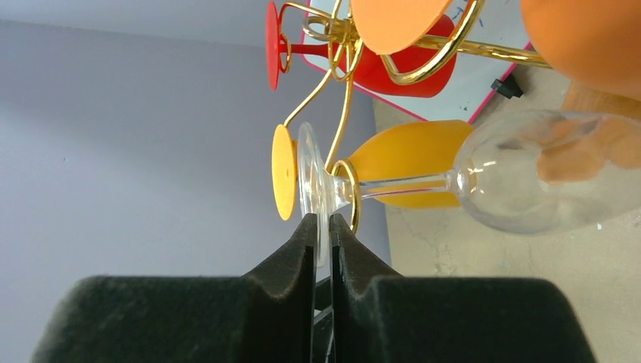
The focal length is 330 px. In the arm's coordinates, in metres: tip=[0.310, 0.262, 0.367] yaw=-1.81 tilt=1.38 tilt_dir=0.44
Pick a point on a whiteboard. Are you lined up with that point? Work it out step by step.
Whiteboard: pixel (457, 103)
Going straight down, the gripper lands at: (499, 212)
Gap right in the picture ≈ -0.270 m
Gap up in the picture ≈ 0.130 m
Picture right, in the arm's axes = (cos(yaw), sin(yaw)) = (cos(-1.81), sin(-1.81)) = (-0.237, -0.972)
Picture up, in the arm's axes = (-sin(yaw), cos(yaw)) = (0.972, -0.237)
Move = gap right * picture right + gap up * picture up = -0.270 * (-0.237, -0.972) + 0.130 * (0.972, -0.237) = (0.190, 0.232) m
Target = tip + move = (0.310, 0.262) + (0.190, 0.232) = (0.500, 0.494) m
Length of the move = sqrt(0.190^2 + 0.232^2) = 0.300 m
Lined up (within 0.02 m)? 0.300 >= 0.02, so no
